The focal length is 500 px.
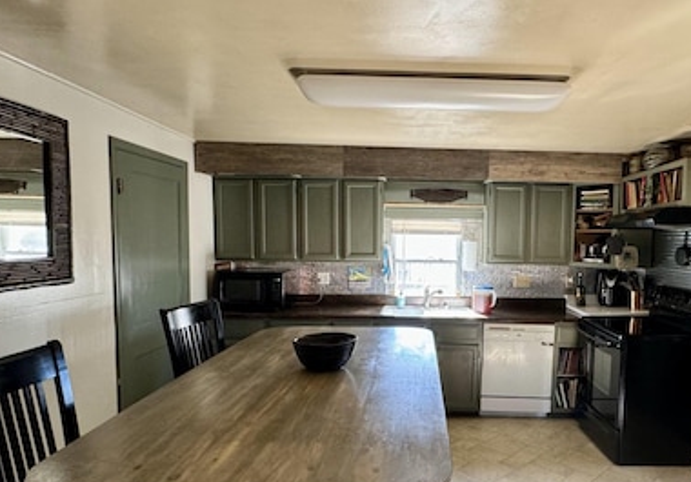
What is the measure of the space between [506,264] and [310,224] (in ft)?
5.81

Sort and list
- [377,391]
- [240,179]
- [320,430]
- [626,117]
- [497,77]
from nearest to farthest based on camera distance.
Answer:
1. [320,430]
2. [377,391]
3. [497,77]
4. [626,117]
5. [240,179]

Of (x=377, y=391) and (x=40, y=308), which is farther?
(x=40, y=308)

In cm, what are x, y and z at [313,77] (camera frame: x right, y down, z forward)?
(-11, -69, 232)

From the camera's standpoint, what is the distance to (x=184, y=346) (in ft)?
8.15

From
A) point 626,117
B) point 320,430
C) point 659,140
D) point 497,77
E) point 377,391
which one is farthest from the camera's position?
point 659,140

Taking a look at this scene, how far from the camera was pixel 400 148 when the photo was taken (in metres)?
4.19

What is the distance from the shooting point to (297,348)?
200 centimetres

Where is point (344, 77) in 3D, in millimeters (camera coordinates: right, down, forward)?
(18, -692, 2299)

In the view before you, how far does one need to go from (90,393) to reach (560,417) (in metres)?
3.32

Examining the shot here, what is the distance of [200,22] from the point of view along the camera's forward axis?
6.41ft

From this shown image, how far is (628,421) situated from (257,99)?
299 cm

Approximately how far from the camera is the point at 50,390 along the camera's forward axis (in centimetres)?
266

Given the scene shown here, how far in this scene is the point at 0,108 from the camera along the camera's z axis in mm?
2410

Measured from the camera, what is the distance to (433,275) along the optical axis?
15.3ft

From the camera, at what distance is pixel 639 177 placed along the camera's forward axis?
11.9ft

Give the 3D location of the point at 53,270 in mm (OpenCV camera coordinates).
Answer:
(-1362, 161, 2658)

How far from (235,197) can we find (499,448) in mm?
2971

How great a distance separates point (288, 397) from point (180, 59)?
1526 mm

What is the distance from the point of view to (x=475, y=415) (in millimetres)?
3947

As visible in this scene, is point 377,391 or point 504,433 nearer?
point 377,391

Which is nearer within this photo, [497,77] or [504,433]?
[497,77]

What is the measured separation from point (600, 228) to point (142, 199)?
3535 mm
